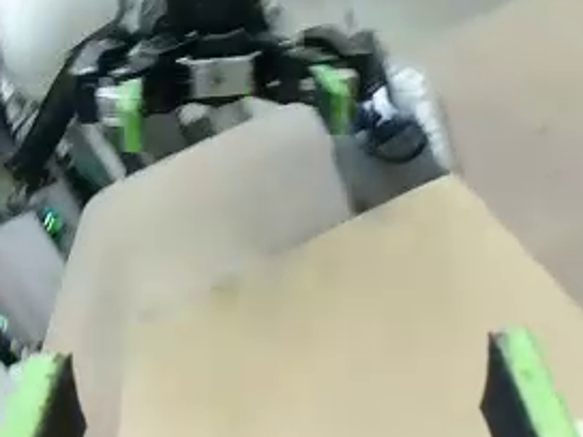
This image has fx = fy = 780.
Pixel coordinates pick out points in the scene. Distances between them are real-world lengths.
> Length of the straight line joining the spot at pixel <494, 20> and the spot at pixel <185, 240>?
0.410 meters.
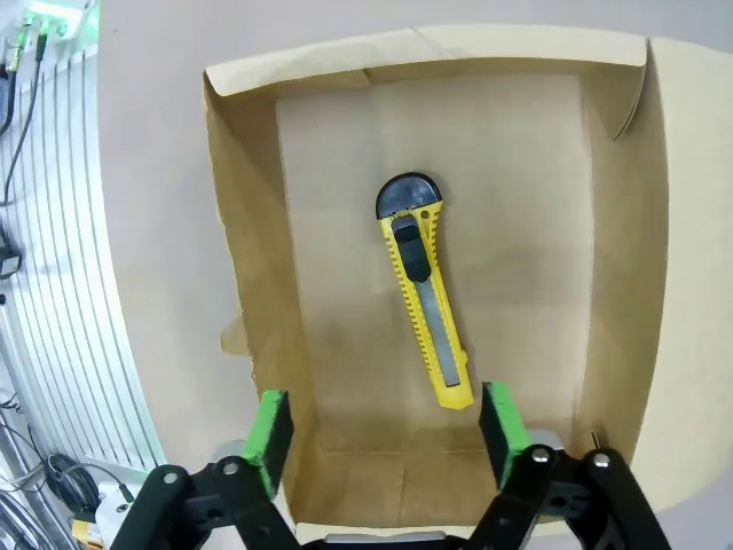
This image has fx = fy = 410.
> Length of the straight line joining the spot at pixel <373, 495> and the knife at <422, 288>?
0.129 meters.
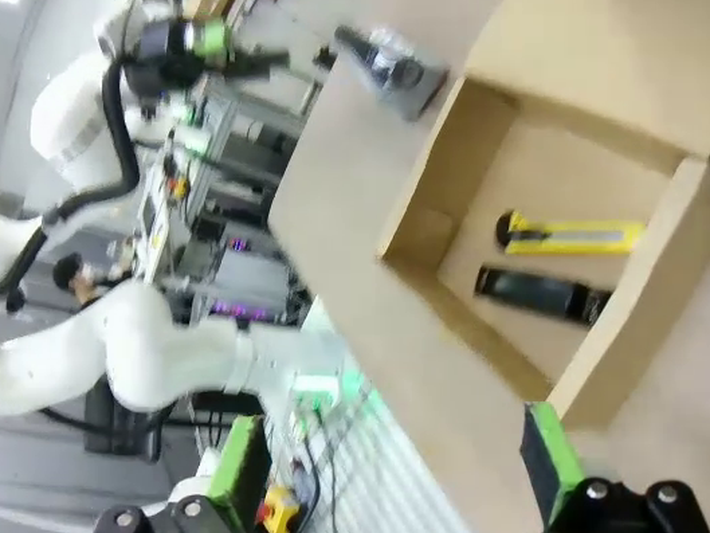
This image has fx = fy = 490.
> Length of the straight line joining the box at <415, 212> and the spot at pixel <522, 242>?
0.100 meters.
